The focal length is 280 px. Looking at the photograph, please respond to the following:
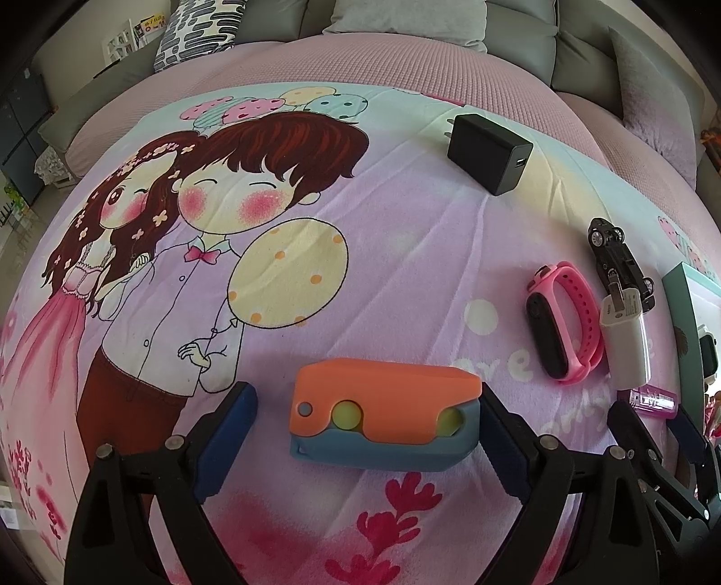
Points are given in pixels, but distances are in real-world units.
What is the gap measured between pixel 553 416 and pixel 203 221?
0.756 ft

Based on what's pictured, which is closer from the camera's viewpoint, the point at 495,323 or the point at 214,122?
the point at 495,323

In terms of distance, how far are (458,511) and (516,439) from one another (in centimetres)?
5.0

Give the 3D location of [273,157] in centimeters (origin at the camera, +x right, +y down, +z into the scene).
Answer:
(-6.1, -10.8, 16.8)

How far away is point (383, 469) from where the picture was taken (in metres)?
0.091

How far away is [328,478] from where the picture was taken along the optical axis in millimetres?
96

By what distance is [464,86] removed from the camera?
0.265 m

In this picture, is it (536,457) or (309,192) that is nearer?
(536,457)

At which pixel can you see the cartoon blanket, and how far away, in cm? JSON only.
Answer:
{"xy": [406, 252], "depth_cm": 13.9}

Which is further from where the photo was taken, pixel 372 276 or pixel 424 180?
pixel 424 180

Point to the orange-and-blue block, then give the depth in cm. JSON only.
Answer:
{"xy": [383, 416], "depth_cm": 8.7}

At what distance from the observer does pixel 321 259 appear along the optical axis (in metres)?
0.139

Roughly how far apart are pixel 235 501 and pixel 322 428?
6.0 centimetres

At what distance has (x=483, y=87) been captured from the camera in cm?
26.7

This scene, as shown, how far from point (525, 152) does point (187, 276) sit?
0.223 metres

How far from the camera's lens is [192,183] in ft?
0.526

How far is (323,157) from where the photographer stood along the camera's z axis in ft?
0.551

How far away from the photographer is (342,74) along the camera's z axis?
27.8cm

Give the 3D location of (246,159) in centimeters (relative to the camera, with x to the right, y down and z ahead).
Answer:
(-8.3, -11.0, 16.8)
